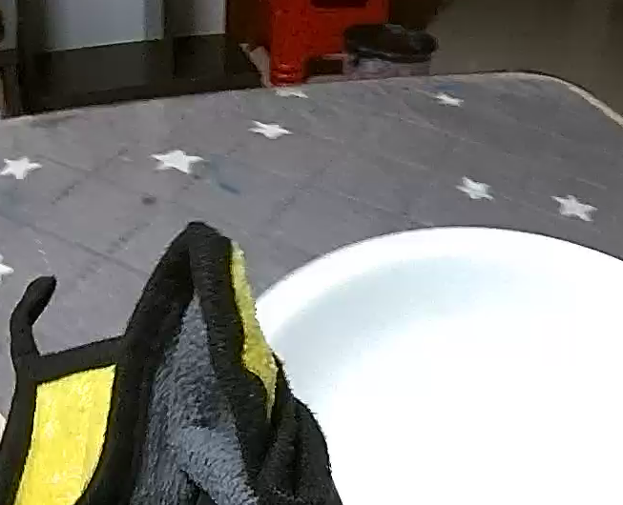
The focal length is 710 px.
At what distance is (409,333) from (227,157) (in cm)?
17.9

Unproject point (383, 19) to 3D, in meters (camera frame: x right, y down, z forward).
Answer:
(0.216, -0.691, 2.027)

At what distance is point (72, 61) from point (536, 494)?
78.19 inches

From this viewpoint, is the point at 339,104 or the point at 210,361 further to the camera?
the point at 339,104

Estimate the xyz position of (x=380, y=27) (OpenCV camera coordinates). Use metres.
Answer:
(0.185, -0.598, 1.819)

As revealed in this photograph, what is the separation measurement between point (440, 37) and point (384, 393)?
250.5 cm

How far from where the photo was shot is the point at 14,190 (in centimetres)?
36.2

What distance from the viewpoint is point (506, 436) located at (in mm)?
248

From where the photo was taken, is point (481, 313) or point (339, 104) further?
point (339, 104)

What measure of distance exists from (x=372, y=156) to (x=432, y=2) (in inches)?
107.59

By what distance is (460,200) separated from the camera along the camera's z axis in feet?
1.268

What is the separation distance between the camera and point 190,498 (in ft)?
0.382

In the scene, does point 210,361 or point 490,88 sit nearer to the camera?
point 210,361

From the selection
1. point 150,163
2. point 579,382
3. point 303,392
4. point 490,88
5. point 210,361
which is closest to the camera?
point 210,361

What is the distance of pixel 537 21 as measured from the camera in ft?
9.675

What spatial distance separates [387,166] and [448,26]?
248.5 centimetres

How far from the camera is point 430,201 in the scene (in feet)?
1.260

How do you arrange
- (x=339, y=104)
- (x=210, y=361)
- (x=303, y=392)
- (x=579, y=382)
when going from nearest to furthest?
(x=210, y=361) → (x=303, y=392) → (x=579, y=382) → (x=339, y=104)

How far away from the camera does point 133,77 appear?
187.6 centimetres

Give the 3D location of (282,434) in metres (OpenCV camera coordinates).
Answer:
(-0.005, 0.031, 0.118)

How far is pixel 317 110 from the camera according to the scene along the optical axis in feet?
1.515

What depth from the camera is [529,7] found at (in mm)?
3096

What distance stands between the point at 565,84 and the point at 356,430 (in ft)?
1.374
